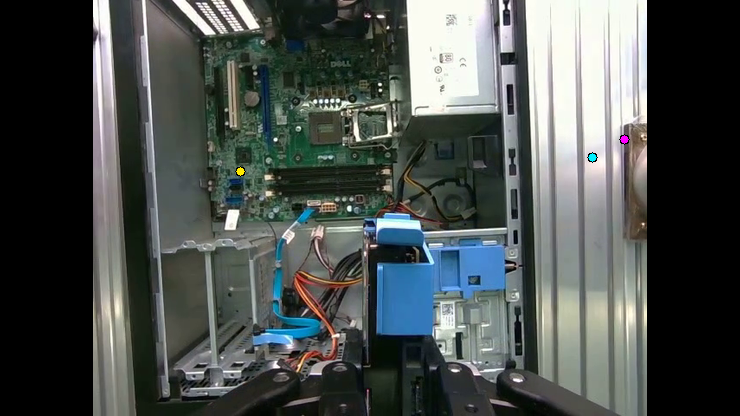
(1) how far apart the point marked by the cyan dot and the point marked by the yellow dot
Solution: 0.478 m.
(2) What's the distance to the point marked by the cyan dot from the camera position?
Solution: 0.468 m.
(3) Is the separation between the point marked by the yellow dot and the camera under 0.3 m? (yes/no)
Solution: No.
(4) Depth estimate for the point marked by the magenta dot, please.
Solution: 0.466 m.
